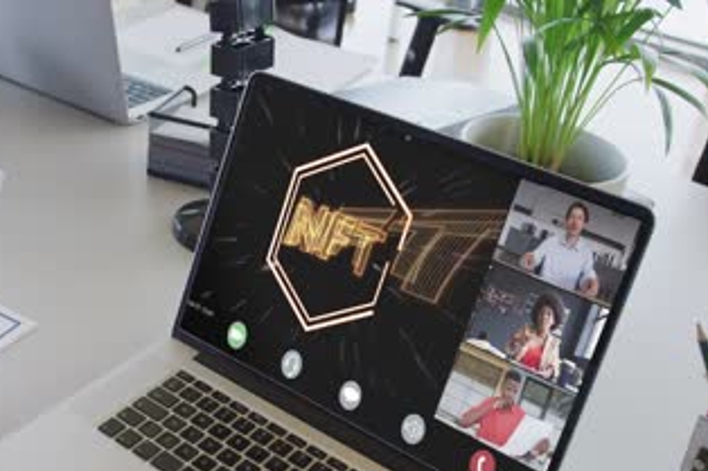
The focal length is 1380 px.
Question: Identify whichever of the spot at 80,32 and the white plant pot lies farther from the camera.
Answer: The spot at 80,32

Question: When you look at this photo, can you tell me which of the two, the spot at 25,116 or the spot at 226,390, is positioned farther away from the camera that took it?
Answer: The spot at 25,116

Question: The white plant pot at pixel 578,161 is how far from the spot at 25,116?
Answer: 75cm

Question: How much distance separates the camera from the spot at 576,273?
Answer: 112cm

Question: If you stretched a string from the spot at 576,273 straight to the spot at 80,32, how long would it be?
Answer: 81cm

